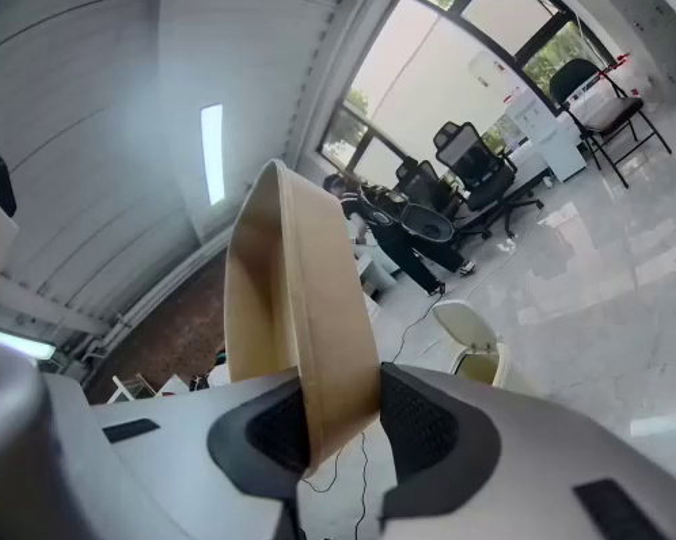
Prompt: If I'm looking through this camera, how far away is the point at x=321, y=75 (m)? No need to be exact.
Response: around 1.86 meters

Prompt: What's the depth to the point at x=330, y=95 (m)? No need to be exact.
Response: around 2.14 meters

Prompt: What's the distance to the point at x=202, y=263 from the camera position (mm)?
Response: around 2662 millimeters

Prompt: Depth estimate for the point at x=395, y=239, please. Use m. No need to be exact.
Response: around 1.70 meters

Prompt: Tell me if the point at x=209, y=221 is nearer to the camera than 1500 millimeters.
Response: no

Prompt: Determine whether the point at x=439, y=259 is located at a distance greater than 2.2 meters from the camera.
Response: no

